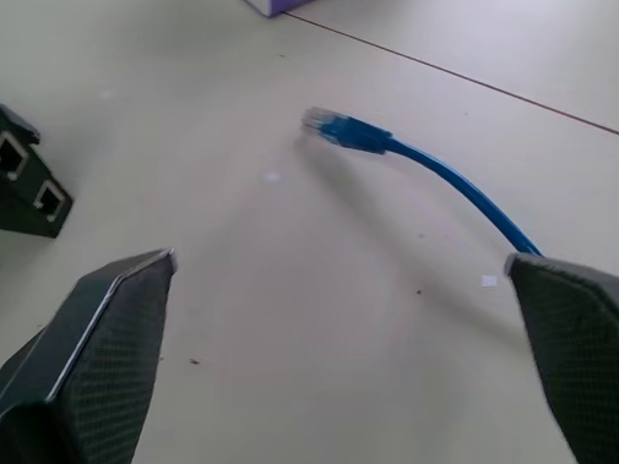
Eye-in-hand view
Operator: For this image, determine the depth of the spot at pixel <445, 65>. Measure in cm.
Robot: About 24.6 cm.
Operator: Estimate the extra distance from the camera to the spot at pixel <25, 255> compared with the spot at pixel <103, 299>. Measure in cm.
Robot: About 10.5 cm.
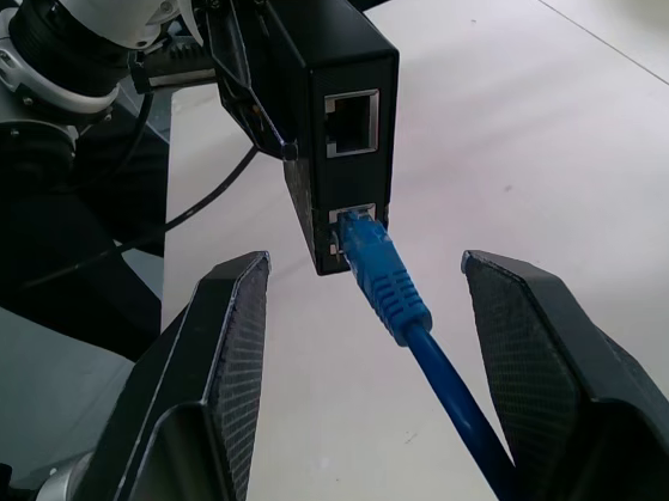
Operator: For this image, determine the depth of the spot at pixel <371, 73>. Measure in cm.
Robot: About 9.9 cm.
